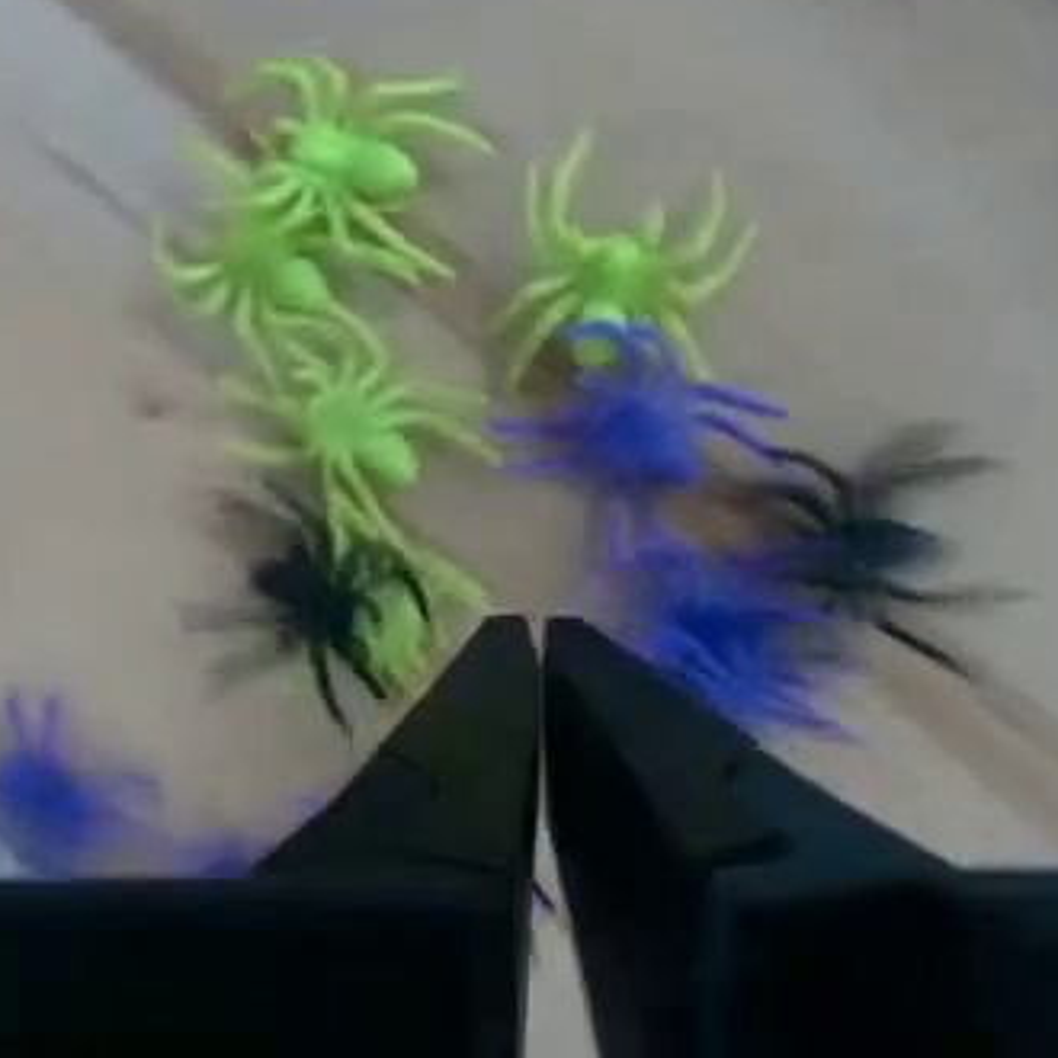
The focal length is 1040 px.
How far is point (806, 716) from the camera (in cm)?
13.1
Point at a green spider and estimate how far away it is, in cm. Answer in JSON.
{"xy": [341, 174], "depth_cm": 12.4}
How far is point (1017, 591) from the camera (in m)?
0.123
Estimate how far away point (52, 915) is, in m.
0.034
